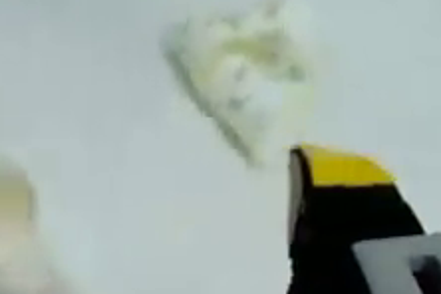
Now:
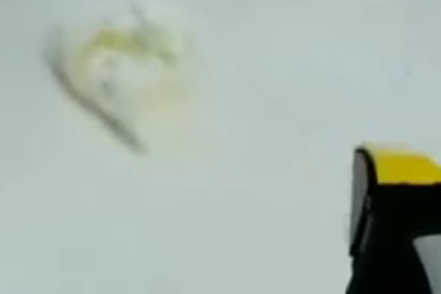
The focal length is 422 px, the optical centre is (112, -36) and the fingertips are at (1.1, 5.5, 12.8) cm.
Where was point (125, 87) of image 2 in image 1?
[254, 102]
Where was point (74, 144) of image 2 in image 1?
[191, 154]
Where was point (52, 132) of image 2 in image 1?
[166, 132]
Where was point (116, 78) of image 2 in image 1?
[245, 92]
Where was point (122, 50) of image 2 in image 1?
[251, 59]
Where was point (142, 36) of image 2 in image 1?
[272, 46]
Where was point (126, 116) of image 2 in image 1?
[249, 132]
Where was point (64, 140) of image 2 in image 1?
[178, 142]
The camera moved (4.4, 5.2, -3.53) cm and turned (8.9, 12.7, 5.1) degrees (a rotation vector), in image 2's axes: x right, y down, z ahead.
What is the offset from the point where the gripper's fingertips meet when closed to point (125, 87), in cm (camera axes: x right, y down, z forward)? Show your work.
Same point in image 1: (254, 102)
Lens distortion: too large to triangulate
Depth by eye ≈ 33.3 cm
Right of the camera ≈ 1.1 cm
Down from the camera ≈ 10.0 cm
From the fingertips = (right, down, depth) − fingertips = (1.1, 10.0, 33.3) − (1.1, 5.5, 12.8) = (0.0, 4.5, 20.5) cm
Between the fingers? no
